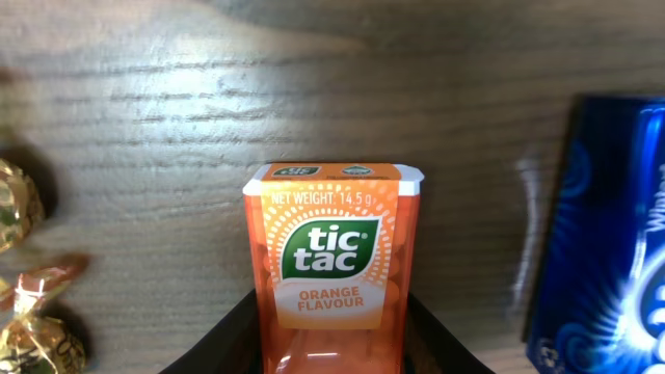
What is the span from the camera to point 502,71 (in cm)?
8.3

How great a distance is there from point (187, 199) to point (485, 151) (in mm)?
80

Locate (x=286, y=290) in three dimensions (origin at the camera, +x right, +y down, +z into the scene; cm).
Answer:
(-0.9, 2.3, 7.5)

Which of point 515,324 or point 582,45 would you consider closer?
point 582,45

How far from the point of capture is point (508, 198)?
0.09 meters

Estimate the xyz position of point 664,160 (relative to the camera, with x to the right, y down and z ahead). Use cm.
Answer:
(6.3, -0.5, 6.2)

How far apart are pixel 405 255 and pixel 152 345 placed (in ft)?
0.27

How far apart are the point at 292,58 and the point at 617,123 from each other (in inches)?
2.79

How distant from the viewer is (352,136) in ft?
0.28

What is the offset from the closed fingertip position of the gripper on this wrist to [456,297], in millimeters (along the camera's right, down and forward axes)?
(40, -2, 5)

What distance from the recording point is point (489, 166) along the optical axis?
9.0cm

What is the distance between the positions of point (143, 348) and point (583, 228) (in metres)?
0.12

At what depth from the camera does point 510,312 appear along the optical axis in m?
0.10

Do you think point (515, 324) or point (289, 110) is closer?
point (289, 110)

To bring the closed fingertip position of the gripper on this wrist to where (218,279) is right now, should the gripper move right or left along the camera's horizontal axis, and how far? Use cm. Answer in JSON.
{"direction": "left", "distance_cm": 3.1}

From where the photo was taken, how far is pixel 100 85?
0.261ft

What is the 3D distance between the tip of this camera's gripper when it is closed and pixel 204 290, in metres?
0.04

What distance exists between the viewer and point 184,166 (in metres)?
0.09

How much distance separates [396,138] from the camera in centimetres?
8.7

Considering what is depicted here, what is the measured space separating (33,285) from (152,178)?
4.3 cm

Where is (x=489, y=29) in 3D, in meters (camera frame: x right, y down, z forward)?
(0.040, -0.038, 0.080)

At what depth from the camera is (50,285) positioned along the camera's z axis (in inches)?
3.50

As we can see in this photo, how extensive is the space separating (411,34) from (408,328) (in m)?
0.07

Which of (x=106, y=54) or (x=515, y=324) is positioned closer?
(x=106, y=54)
